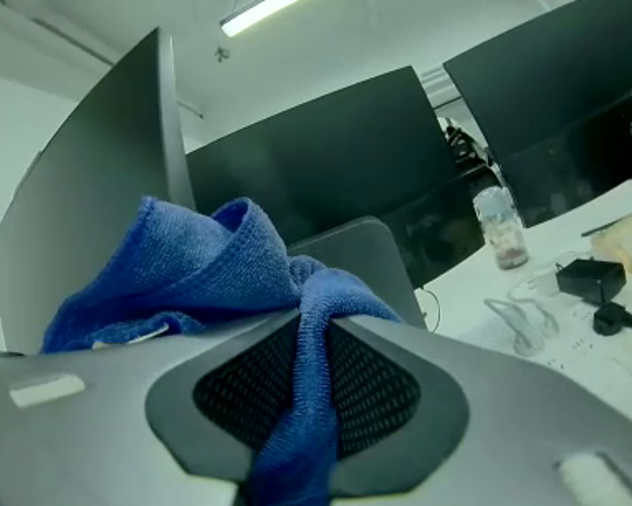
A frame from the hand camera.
The camera is separated from the point at (255,103) by 3.00 m.
The point at (477,199) and the point at (321,62) differ in depth, and the closer of them is the point at (477,199).
The distance from the camera to the point at (507,146) minus the distance to the point at (105,232) comes out to 0.24 m.
